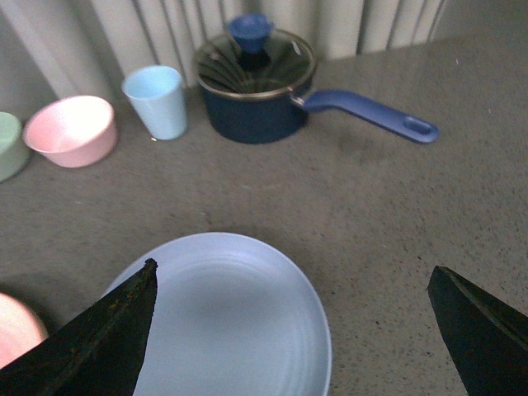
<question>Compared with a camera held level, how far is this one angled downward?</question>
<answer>52°</answer>
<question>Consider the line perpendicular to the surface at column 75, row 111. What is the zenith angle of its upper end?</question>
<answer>59°</answer>
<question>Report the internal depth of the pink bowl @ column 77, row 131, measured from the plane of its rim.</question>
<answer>4 cm</answer>
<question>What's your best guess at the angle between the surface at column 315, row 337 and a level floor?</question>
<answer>40°</answer>
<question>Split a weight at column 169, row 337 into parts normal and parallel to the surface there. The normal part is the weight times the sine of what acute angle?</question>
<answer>87°</answer>
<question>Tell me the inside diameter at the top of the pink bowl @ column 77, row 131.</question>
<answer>11 cm</answer>
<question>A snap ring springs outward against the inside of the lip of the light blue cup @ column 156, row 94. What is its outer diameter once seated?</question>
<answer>7 cm</answer>
